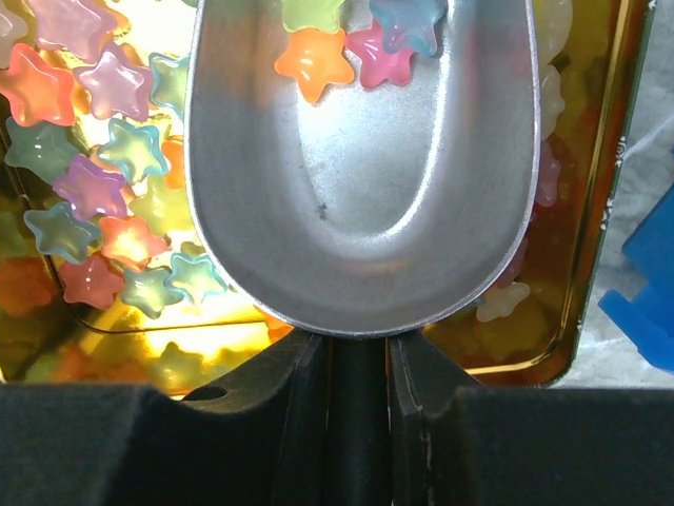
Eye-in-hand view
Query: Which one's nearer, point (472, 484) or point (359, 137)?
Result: Point (472, 484) is nearer the lens.
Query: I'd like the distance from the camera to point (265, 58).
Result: 12.6 cm, roughly.
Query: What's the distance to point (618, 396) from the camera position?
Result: Roughly 3.2 cm from the viewpoint.
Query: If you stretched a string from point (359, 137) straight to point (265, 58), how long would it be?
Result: The distance is about 3.3 cm.
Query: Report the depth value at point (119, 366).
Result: The camera is 17.7 cm from point (119, 366).
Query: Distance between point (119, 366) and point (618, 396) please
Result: Estimated: 18.0 cm.
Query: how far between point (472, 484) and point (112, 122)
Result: Best guess: 14.6 cm.
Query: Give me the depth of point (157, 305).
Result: Around 17.4 cm.
